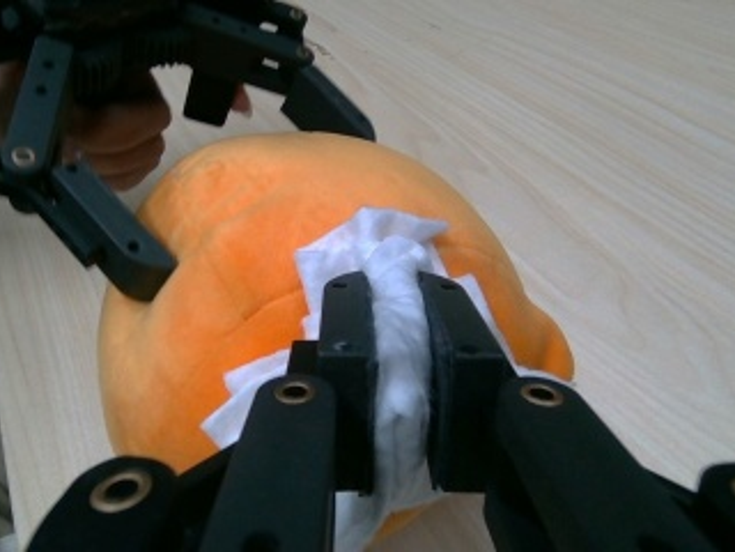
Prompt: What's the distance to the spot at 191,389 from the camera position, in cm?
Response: Estimated at 9.6 cm.

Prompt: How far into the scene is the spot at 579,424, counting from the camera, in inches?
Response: 2.4 in, roughly.

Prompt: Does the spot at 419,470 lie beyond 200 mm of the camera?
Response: No.

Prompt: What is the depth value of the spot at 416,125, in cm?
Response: About 30.3 cm from the camera.

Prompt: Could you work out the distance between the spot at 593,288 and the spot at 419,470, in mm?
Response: I get 162 mm.

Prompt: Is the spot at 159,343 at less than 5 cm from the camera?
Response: No.

